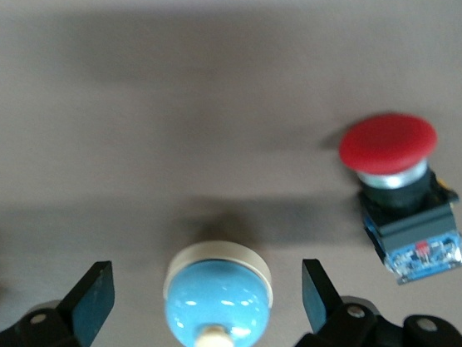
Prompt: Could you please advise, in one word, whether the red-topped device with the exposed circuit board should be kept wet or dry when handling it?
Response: Dry

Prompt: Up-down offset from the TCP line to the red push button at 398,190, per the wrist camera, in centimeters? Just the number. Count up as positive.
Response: +4.5

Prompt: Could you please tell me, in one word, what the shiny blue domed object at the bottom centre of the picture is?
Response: Bell

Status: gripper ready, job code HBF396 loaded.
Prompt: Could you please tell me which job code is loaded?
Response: The loaded job code is HBF396.

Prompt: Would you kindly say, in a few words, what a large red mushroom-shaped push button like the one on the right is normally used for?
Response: Stopping a machine in an emergency

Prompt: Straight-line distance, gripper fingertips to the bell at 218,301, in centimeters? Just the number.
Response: 2.0

